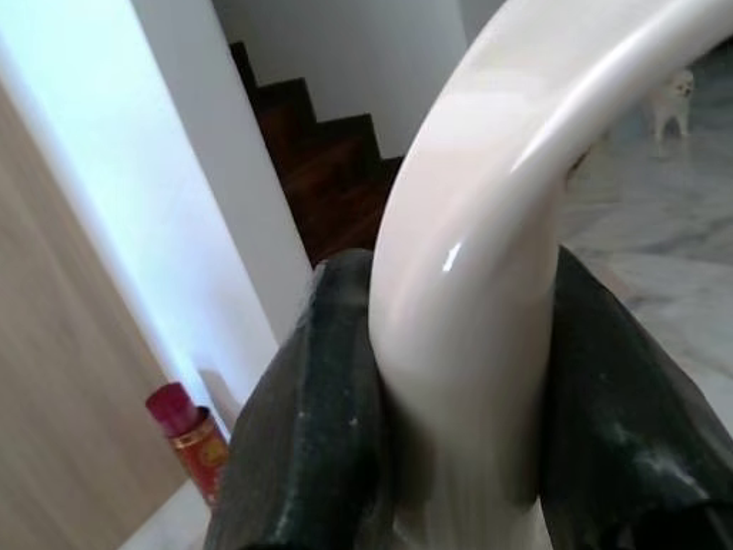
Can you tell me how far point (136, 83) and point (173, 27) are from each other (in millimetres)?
104

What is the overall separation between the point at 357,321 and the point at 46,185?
4.117ft

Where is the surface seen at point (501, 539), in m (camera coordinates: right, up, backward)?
(0.018, -0.035, -0.074)

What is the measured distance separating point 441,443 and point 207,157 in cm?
91.9

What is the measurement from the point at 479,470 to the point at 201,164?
0.912 meters

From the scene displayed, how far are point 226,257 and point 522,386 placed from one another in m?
0.954

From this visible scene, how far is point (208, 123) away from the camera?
3.013 feet

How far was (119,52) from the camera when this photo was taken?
89.2cm

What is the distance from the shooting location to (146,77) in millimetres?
889

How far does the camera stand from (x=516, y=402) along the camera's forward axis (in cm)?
6.1

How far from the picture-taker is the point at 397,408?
0.208 ft

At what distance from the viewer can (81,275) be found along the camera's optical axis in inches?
46.65

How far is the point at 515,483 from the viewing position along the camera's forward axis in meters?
0.068

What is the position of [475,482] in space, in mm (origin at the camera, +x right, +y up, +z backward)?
(13, -25, -67)

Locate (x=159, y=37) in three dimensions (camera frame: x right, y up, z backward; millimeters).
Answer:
(-310, 356, -865)

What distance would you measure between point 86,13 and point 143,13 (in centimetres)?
11.0

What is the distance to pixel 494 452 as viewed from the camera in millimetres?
64

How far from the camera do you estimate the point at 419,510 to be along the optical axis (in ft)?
0.230
